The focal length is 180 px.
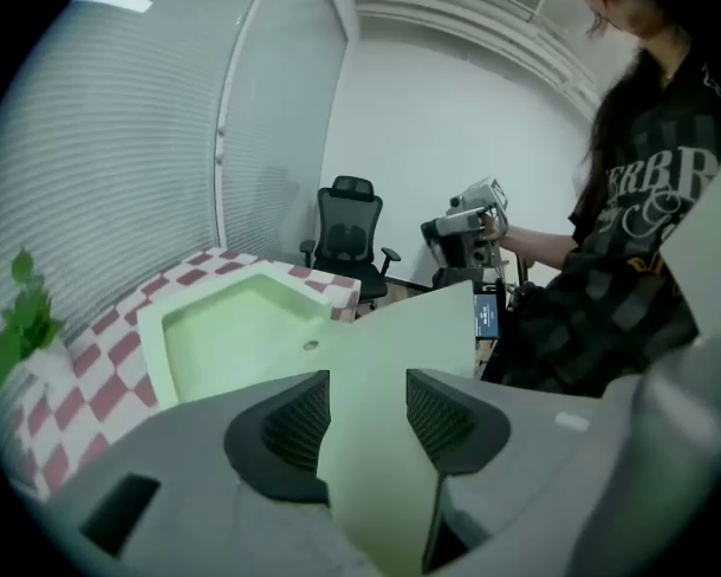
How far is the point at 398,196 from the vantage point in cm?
153.2

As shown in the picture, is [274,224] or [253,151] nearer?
[253,151]

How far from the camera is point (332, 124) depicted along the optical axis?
3.909ft

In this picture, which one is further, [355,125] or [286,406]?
[355,125]

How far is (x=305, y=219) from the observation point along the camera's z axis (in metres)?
1.42

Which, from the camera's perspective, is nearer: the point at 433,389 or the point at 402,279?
the point at 433,389

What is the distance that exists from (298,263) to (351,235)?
20.50 inches

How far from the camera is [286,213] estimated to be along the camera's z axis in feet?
3.63

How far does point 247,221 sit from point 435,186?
1.58 meters

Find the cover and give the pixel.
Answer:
(378, 365)

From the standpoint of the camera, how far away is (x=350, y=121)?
1.19m

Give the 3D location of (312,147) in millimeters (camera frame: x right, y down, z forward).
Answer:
(-368, -1059, 1113)

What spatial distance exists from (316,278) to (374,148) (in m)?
1.45

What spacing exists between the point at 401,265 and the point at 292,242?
1129 millimetres

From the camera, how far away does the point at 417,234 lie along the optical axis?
1.71 metres

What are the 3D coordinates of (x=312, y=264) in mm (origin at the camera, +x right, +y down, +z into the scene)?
(-394, -199, 1436)

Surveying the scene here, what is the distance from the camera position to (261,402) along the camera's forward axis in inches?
2.65

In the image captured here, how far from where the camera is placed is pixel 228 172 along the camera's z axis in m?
0.55
